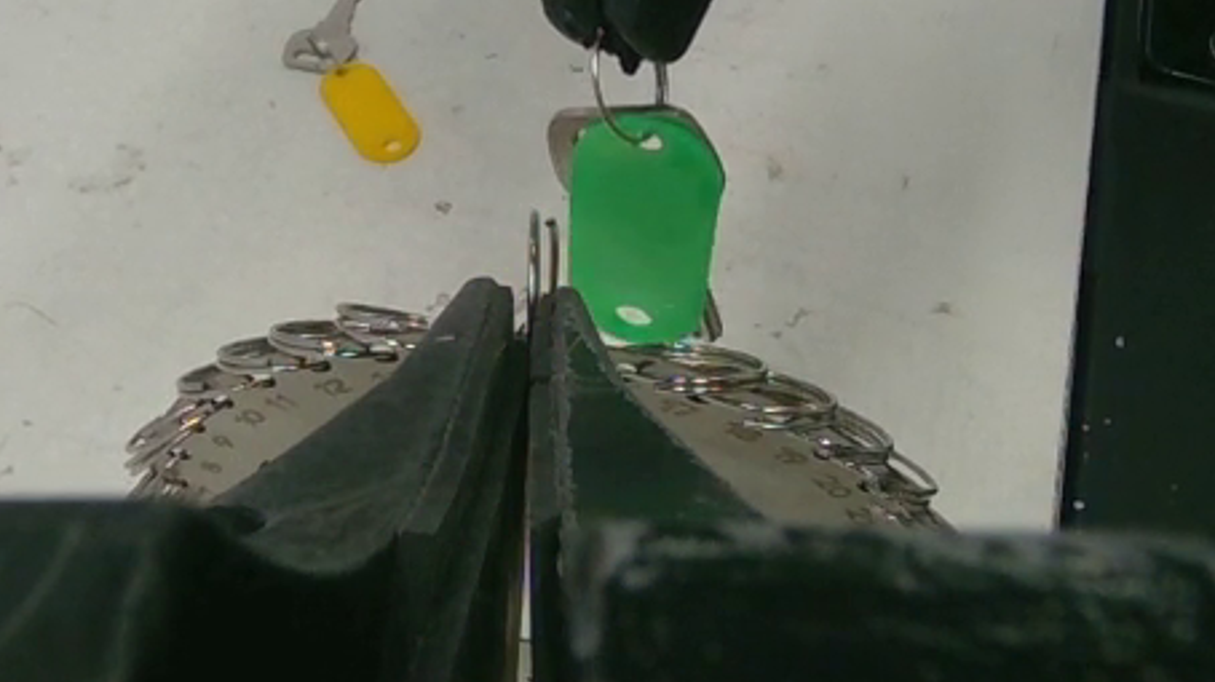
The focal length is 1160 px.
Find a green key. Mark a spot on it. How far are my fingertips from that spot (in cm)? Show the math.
Where the fingertips would meet: pixel (526, 306), depth ≈ 14.9 cm
Green key: pixel (640, 185), depth ≈ 16.3 cm
Forward = object depth - fingertip depth = 16.3 - 14.9 = 1.4 cm
Right of the fingertips ≈ 1.6 cm
Down from the fingertips ≈ -1.5 cm
Total distance = sqrt(forward^2 + right^2 + down^2) = sqrt(1.4^2 + 1.6^2 + (-1.5)^2) = 2.6 cm
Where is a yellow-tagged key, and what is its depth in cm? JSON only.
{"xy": [357, 92], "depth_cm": 40.3}
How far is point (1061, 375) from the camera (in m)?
0.331
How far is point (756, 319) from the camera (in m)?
0.343
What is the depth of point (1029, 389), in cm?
32.7
